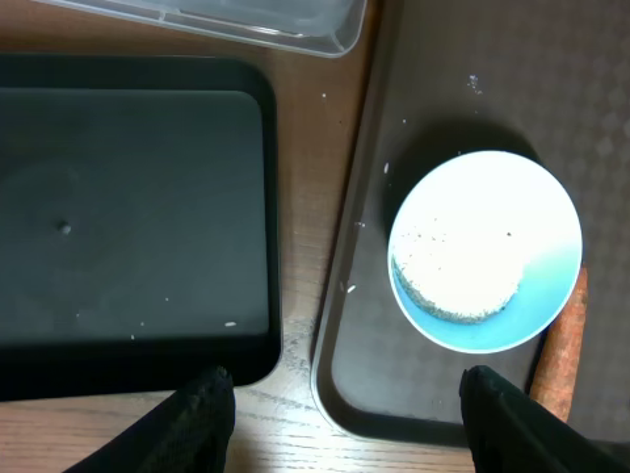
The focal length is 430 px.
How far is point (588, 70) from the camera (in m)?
0.291
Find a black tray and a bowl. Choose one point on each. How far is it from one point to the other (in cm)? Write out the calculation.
Black tray: at (100, 281), depth: about 26.9 cm
Bowl: at (488, 195), depth: about 28.0 cm
Gap in the image plane: about 25.6 cm
Depth gap = 28.0 - 26.9 = 1.1 cm
Distance = sqrt(gap in the image plane^2 + depth gap^2) = sqrt(25.6^2 + 1.1^2) = 25.6 cm
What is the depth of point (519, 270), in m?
0.291
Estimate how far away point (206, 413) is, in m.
0.080
